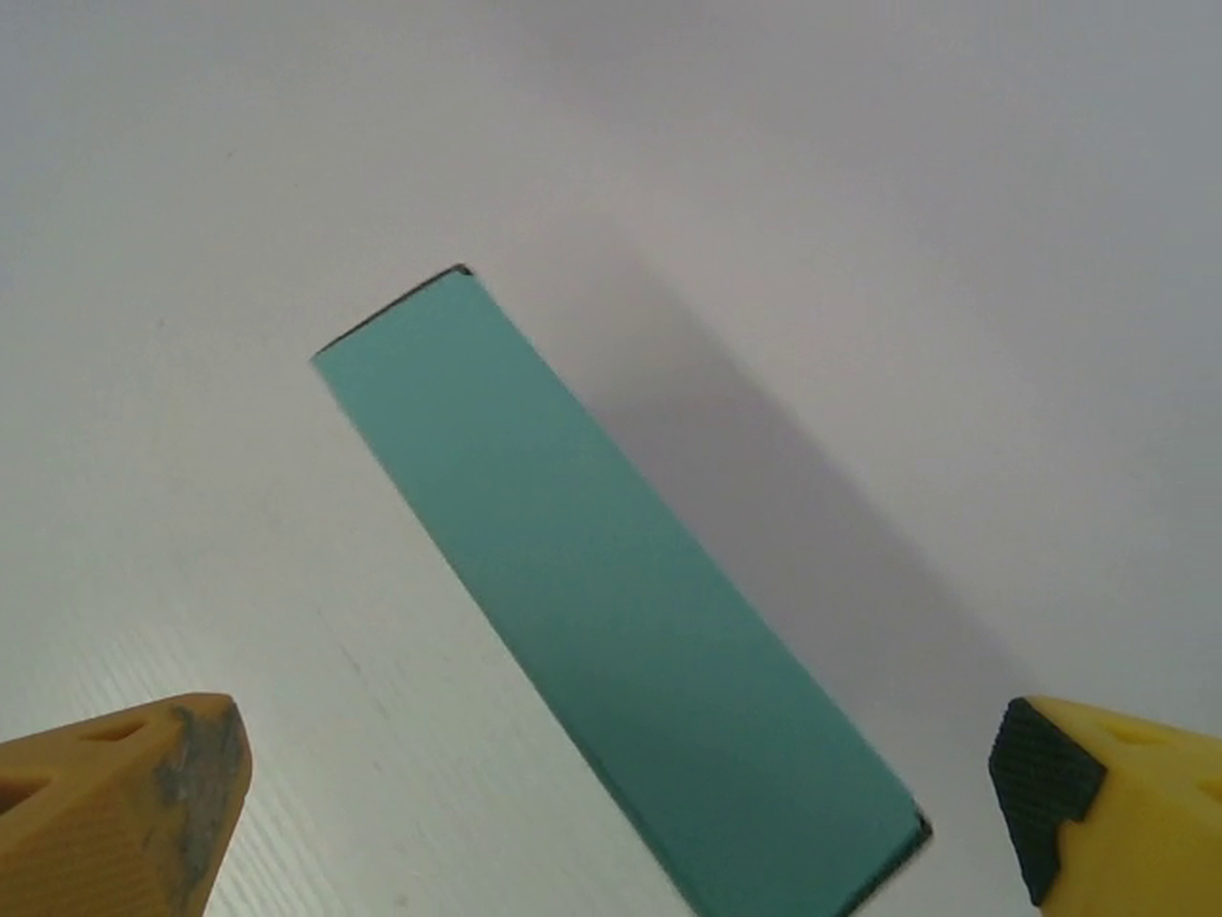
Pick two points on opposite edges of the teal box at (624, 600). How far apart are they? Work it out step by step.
Actual size ≈ 4.0 cm
Endpoints: (530, 676), (697, 542)
Size in the image = √((697 - 530)² + (676 - 542)²) = 214 px
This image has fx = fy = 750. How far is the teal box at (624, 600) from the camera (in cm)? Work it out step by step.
Depth = focal length · actual size / size in the image = 750 · 4.0 / 214 = 14.0 cm
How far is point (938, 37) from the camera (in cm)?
32.4
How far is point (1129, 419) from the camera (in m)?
0.262
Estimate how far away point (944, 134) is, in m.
0.306
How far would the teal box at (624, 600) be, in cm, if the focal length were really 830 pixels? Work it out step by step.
Depth = focal length · actual size / size in the image = 830 · 4.0 / 214 = 15.5 cm
